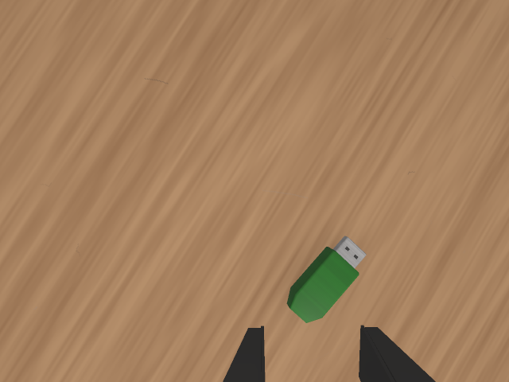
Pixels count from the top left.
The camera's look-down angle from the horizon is 84 degrees.
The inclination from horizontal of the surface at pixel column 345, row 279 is 0 degrees.
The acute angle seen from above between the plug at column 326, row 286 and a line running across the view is 48 degrees.
